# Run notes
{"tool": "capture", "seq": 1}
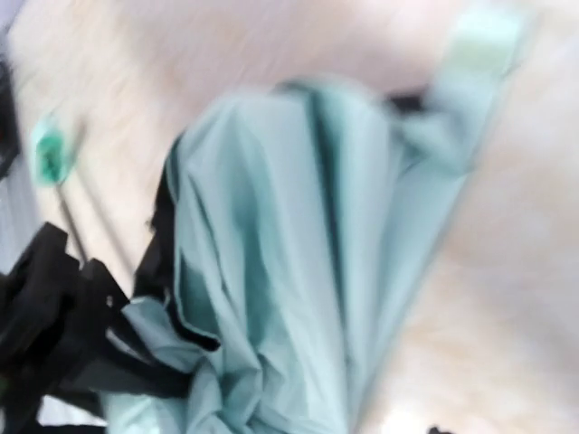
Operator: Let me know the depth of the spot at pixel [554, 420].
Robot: 15 cm
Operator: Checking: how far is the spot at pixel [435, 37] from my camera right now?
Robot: 20 cm
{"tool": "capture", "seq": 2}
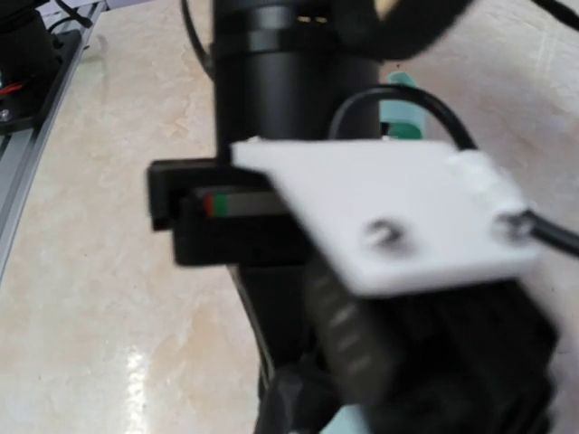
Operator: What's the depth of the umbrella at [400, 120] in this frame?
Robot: 30 cm
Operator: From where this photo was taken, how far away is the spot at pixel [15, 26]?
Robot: 38 cm
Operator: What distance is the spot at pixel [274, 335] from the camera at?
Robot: 14 cm
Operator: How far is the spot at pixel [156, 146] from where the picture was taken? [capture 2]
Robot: 34 cm
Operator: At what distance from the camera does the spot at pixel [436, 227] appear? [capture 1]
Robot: 19 cm
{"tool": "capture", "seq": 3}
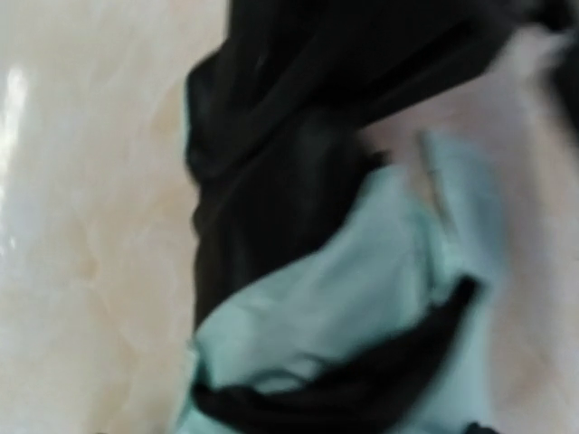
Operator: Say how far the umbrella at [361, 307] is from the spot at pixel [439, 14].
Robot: 6 cm
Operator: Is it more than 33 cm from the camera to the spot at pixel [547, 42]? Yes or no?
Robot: no
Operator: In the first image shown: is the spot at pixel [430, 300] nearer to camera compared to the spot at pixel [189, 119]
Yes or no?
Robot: yes
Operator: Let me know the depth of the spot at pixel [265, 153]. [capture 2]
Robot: 10 cm
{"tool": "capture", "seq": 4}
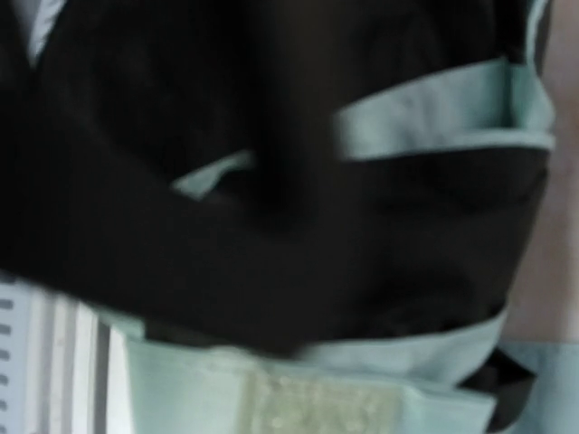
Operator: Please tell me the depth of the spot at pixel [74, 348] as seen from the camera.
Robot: 15 cm
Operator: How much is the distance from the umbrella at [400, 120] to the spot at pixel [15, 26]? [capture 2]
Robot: 36 cm
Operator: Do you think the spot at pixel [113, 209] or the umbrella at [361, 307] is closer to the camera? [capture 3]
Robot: the umbrella at [361, 307]
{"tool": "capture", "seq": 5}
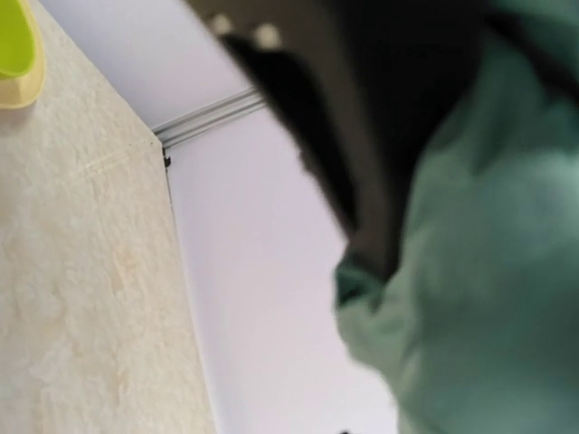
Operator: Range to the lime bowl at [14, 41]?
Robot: 36 cm
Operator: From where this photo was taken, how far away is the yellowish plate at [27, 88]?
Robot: 40 cm
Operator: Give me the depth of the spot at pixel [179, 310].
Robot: 62 cm
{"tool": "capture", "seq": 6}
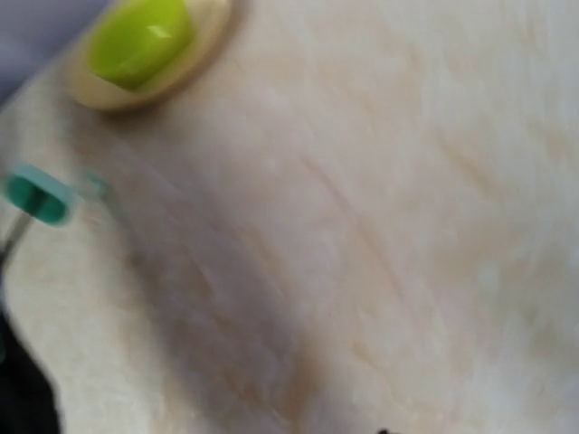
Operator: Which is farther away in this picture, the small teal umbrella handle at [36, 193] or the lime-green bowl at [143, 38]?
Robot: the lime-green bowl
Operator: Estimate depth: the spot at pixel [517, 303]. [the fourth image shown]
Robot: 9 cm
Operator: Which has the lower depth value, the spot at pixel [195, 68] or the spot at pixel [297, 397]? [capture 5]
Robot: the spot at pixel [297, 397]
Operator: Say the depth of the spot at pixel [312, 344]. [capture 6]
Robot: 27 cm
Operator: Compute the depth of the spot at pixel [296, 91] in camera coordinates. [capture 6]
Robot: 37 cm
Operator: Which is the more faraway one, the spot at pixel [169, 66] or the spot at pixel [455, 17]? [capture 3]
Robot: the spot at pixel [169, 66]
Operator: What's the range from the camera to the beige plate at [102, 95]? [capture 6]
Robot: 46 cm
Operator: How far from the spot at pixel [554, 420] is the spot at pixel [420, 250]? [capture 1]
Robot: 8 cm
